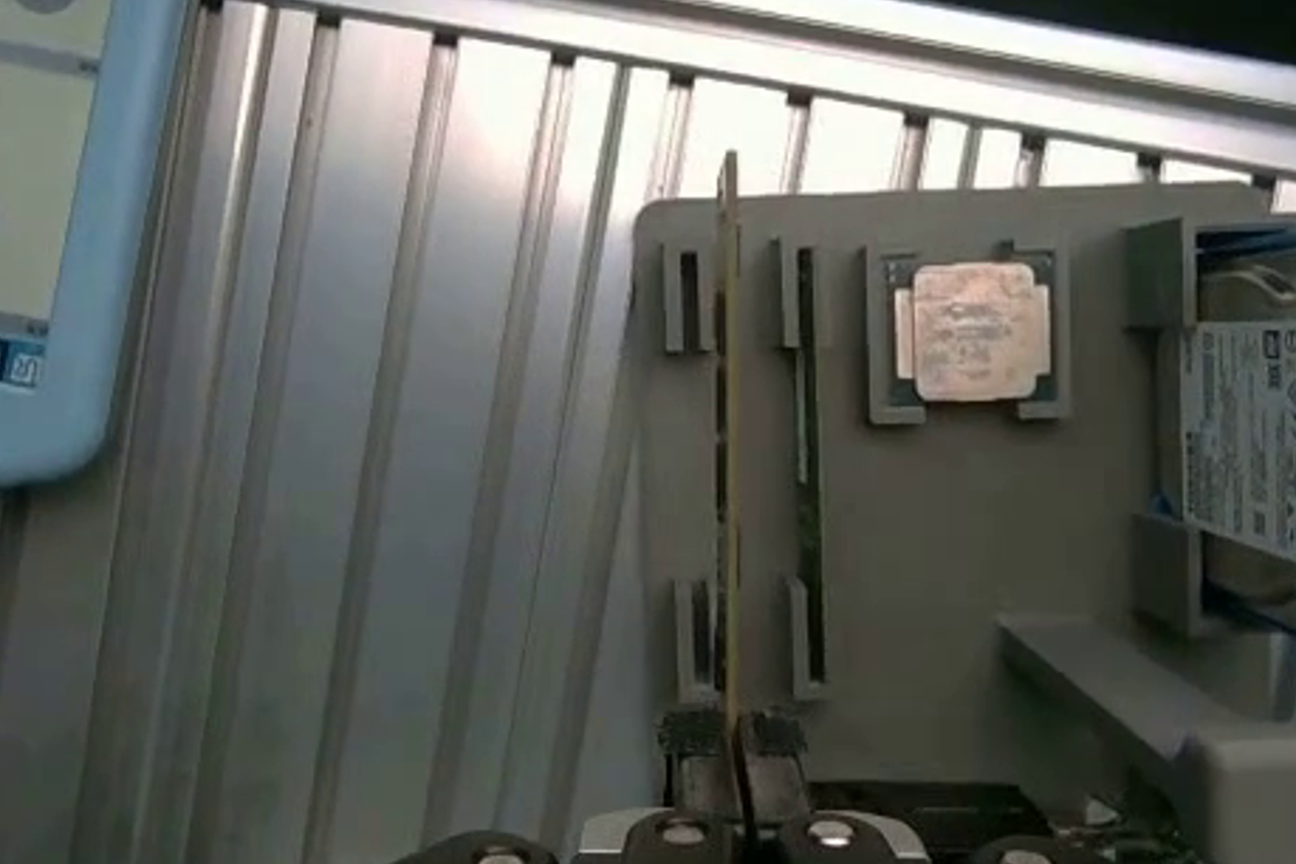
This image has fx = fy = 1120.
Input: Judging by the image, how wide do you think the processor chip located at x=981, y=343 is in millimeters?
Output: 43 mm wide.
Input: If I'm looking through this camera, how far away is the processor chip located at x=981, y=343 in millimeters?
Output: Somewhere near 351 mm.
